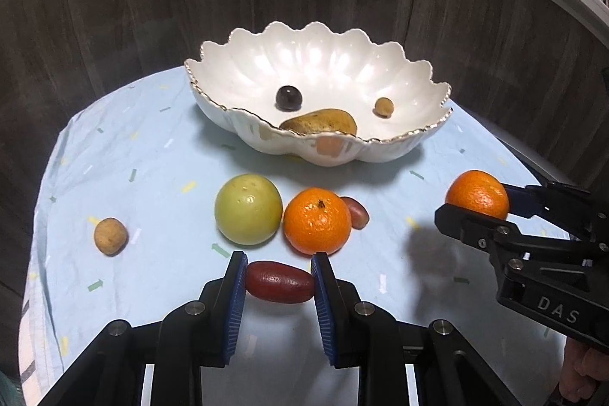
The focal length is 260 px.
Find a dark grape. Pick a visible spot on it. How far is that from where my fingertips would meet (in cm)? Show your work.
Where the fingertips would meet: pixel (278, 260), depth: about 13.1 cm
Dark grape: pixel (287, 99), depth: about 26.7 cm
Ahead = object depth - fingertip depth = 26.7 - 13.1 = 13.6 cm
Right of the fingertips: about 0.9 cm
Down from the fingertips: about -13.3 cm
Total distance = sqrt(ahead^2 + right^2 + down^2) = sqrt(13.6^2 + 0.9^2 + (-13.3)^2) = 19.0 cm
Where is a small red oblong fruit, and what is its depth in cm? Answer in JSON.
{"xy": [271, 281], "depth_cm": 10.6}
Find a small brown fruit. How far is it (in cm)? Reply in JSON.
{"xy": [109, 233], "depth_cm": 16.1}
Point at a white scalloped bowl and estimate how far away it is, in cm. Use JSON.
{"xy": [345, 72], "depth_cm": 33.7}
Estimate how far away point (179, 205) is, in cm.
20.3
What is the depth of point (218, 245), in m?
0.182
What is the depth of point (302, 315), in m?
0.151
